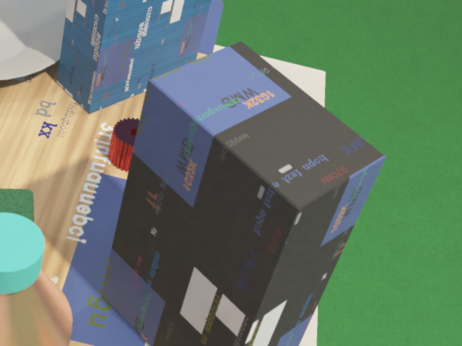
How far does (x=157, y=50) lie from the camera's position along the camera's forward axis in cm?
68.7

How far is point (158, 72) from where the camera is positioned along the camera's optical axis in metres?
0.705

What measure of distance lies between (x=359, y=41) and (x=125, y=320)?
145.0 cm

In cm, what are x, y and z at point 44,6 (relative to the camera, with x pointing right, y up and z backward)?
(-13.9, 12.4, -73.6)

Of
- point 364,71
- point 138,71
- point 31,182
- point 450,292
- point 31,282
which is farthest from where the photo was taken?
point 364,71

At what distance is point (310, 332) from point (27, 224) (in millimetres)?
250

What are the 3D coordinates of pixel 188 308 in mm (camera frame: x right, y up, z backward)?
(-22, -70, -511)

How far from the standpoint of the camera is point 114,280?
0.554 metres

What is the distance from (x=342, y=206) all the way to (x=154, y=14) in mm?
253

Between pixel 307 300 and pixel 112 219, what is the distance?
155 mm

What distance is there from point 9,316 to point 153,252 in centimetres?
14.0

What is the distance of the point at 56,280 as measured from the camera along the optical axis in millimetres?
571

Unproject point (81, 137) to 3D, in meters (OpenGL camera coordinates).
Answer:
(-0.100, 0.024, -0.662)

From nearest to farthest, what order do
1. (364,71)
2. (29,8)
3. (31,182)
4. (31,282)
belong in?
(31,282) → (31,182) → (29,8) → (364,71)

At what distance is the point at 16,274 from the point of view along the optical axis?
14.54 inches

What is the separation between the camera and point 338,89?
1.810 meters

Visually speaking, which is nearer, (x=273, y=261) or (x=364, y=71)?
(x=273, y=261)

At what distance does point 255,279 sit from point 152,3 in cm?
25.5

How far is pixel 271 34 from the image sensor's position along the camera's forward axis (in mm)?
1885

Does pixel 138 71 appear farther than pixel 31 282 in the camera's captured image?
Yes

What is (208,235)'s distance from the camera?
0.474 metres

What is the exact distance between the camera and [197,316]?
508 mm
